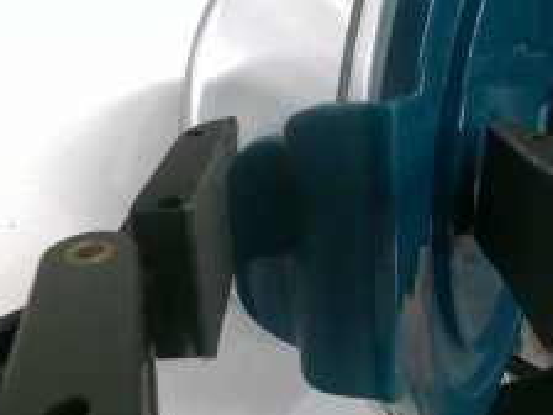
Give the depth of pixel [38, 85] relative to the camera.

About 14.6 centimeters.

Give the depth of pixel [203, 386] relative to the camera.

About 15.2 centimeters.

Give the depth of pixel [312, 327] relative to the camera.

About 10.0 centimeters.

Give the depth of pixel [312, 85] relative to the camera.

About 11.2 centimeters.

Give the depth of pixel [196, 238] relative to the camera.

About 7.9 centimeters.

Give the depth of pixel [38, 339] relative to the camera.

About 6.2 centimeters.

